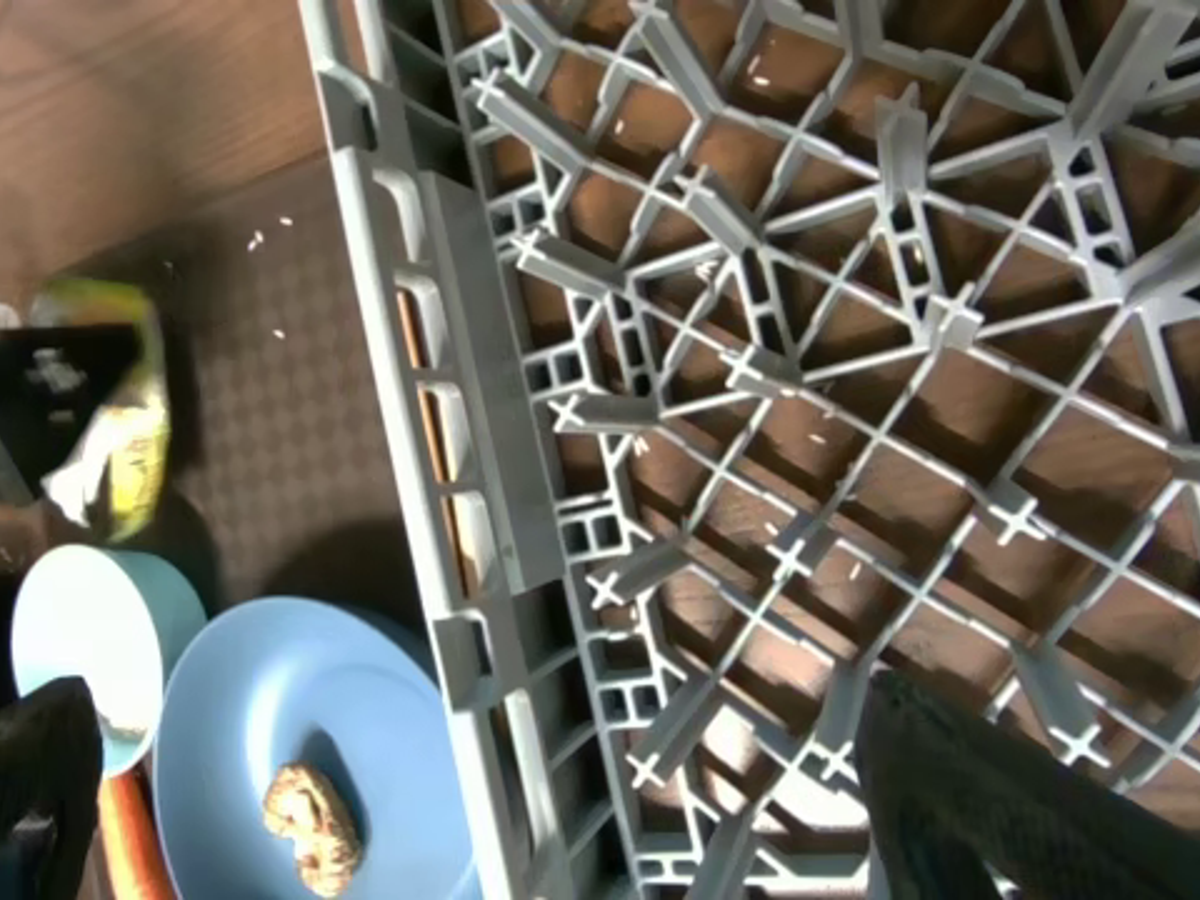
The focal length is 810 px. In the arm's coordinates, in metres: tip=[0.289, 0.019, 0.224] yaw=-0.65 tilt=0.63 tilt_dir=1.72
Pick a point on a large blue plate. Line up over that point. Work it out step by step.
Large blue plate: at (296, 688)
Going straight down, the gripper lands at: (771, 542)
Gap right in the image ≈ -0.223 m
Gap up in the image ≈ -0.087 m
Image right, in the arm's axes = (cos(yaw), sin(yaw)) = (cos(-0.65), sin(-0.65)) = (0.796, -0.605)
Image up, in the arm's axes = (-sin(yaw), cos(yaw)) = (0.605, 0.796)
Move = gap right * image right + gap up * image up = -0.223 * (0.796, -0.605) + (-0.087) * (0.605, 0.796) = (-0.230, 0.066) m
New position = tip + move = (0.289, 0.019) + (-0.230, 0.066) = (0.059, 0.085) m
Length of the move = sqrt((-0.230)^2 + 0.066^2) = 0.239 m
Lined up before moving (within 0.02 m)? 0.239 >= 0.02, so no
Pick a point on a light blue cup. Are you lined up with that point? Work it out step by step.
Light blue cup: at (106, 626)
Going straight down, the gripper lands at: (771, 542)
Gap right in the image ≈ -0.342 m
Gap up in the image ≈ -0.066 m
Image right, in the arm's axes = (cos(yaw), sin(yaw)) = (cos(-0.65), sin(-0.65)) = (0.796, -0.605)
Image up, in the arm's axes = (-sin(yaw), cos(yaw)) = (0.605, 0.796)
Move = gap right * image right + gap up * image up = -0.342 * (0.796, -0.605) + (-0.066) * (0.605, 0.796) = (-0.312, 0.154) m
New position = tip + move = (0.289, 0.019) + (-0.312, 0.154) = (-0.023, 0.173) m
Length of the move = sqrt((-0.312)^2 + 0.154^2) = 0.348 m
Lined up (within 0.02 m)? 0.348 >= 0.02, so no
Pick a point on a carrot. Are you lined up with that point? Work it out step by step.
Carrot: at (123, 826)
Going straight down, the gripper lands at: (771, 542)
Gap right in the image ≈ -0.342 m
Gap up in the image ≈ -0.180 m
Image right, in the arm's axes = (cos(yaw), sin(yaw)) = (cos(-0.65), sin(-0.65)) = (0.796, -0.605)
Image up, in the arm's axes = (-sin(yaw), cos(yaw)) = (0.605, 0.796)
Move = gap right * image right + gap up * image up = -0.342 * (0.796, -0.605) + (-0.180) * (0.605, 0.796) = (-0.381, 0.064) m
New position = tip + move = (0.289, 0.019) + (-0.381, 0.064) = (-0.092, 0.083) m
Length of the move = sqrt((-0.381)^2 + 0.064^2) = 0.386 m
Lined up (within 0.02 m)? 0.386 >= 0.02, so no
